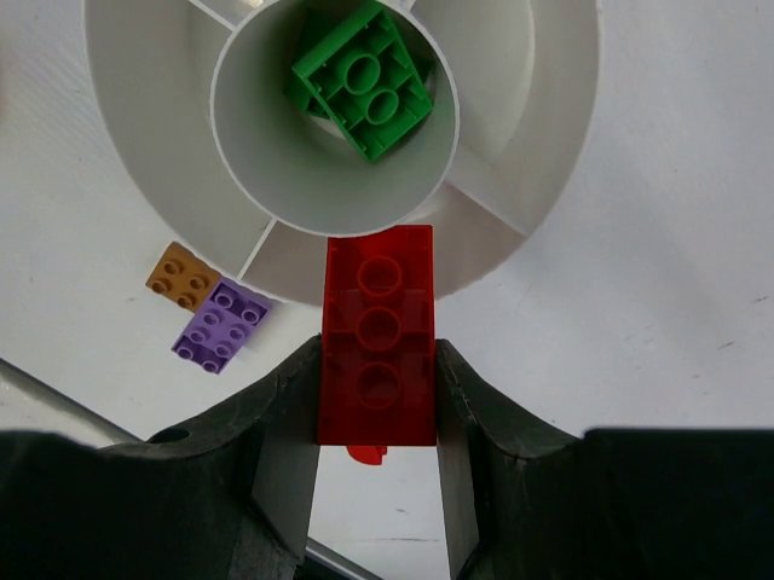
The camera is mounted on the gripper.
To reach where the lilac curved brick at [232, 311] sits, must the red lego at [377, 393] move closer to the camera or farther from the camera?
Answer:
Farther.
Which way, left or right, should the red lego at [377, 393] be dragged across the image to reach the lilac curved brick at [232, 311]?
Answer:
Left.
